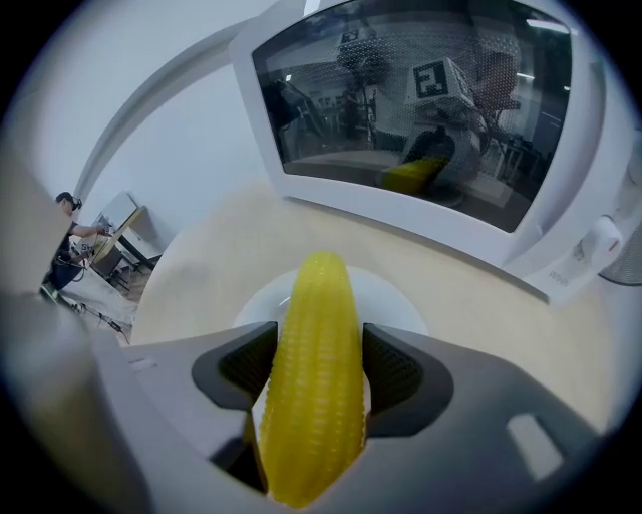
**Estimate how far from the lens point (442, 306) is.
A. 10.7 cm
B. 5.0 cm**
A.

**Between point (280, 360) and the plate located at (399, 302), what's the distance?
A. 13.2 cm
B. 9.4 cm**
B.

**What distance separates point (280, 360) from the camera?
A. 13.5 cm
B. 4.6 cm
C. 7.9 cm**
C.

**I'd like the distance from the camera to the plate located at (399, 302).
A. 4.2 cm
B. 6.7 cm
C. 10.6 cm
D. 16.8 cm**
C.

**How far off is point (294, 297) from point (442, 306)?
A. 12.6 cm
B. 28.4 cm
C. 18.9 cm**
A.

